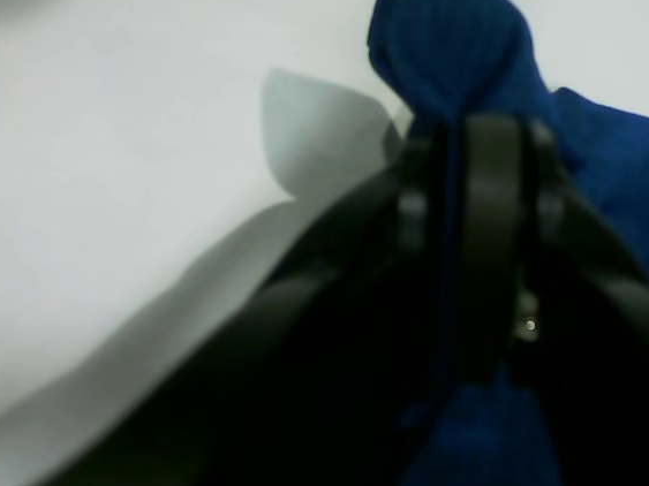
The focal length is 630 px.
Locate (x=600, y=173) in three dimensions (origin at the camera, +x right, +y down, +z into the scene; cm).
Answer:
(7.1, -1.8, 15.2)

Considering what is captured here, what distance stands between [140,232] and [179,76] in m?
0.037

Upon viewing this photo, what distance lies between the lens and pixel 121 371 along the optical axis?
0.458 ft

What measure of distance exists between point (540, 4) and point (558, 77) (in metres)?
0.024

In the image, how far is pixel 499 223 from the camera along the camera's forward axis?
0.094 metres

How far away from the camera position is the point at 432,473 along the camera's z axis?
140 mm

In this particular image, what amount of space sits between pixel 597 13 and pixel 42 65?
0.145 m

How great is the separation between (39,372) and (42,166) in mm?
41

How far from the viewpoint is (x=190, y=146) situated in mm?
150

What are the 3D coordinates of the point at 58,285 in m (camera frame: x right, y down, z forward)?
(-0.051, 0.008, 0.142)

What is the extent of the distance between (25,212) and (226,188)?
3.8 cm

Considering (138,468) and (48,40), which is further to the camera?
(48,40)

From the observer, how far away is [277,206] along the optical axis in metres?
0.150

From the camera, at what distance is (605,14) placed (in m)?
0.173

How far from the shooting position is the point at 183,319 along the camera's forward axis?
14.3 centimetres

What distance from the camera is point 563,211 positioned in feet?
0.294

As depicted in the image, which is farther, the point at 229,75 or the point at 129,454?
the point at 229,75

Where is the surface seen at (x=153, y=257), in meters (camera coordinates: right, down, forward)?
(-0.034, 0.003, 0.145)

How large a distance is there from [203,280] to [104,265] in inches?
0.76

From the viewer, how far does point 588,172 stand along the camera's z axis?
152 millimetres

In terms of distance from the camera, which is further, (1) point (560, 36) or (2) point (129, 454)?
(1) point (560, 36)
